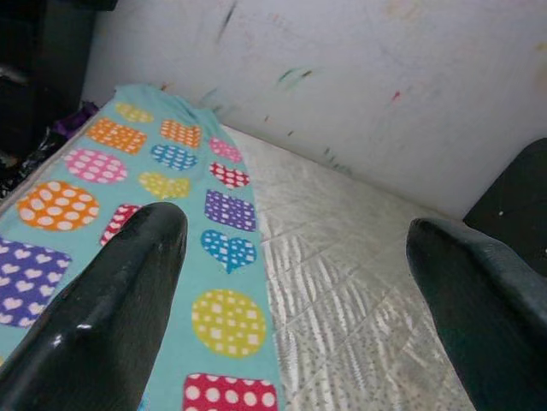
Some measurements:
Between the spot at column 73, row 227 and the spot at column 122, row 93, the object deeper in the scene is the spot at column 122, row 93.
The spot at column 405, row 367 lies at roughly 67.3 cm from the camera.
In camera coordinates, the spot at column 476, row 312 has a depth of 7.1 cm.
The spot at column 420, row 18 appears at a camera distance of 126.7 cm.
